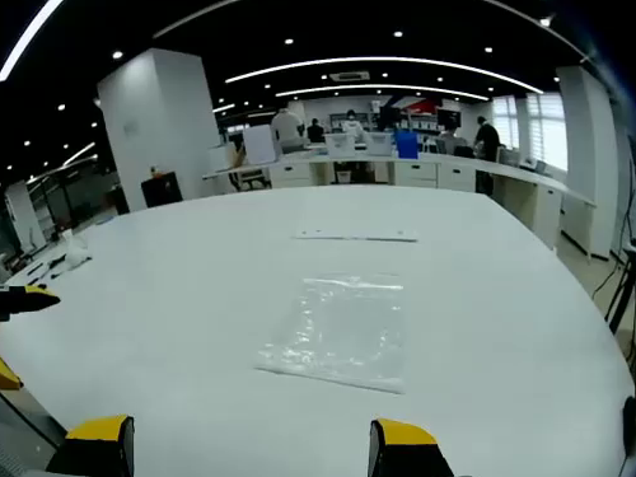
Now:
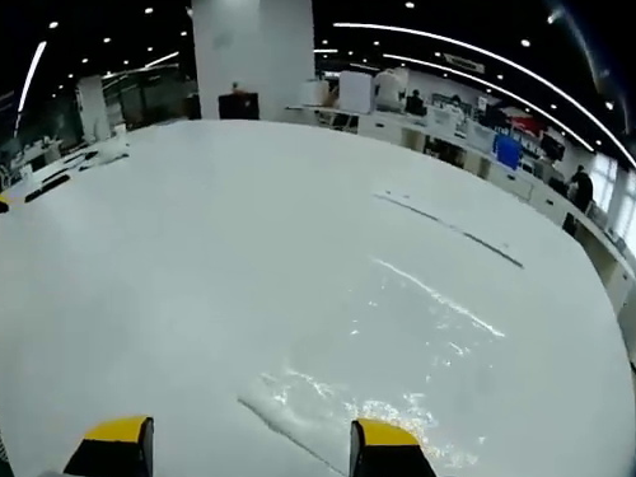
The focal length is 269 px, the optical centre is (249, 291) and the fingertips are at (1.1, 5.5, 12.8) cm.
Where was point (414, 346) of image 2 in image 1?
[342, 326]
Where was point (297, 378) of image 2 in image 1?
[268, 359]
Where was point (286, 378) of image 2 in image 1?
[261, 360]
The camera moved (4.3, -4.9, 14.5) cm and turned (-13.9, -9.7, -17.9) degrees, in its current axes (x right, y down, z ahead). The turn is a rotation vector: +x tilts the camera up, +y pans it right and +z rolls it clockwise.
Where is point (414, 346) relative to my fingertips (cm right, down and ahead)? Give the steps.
Match in image 1: (342, 326)
Lens distortion: too large to triangulate
Estimated depth ≈ 18.7 cm
Right of the camera ≈ 13.5 cm
Down from the camera ≈ 4.5 cm
From the fingertips = (right, down, depth) − fingertips = (13.5, 4.5, 18.7) − (1.1, 5.5, 12.8) = (12.4, -1.0, 5.9) cm
Is that point where the fingertips would close? no
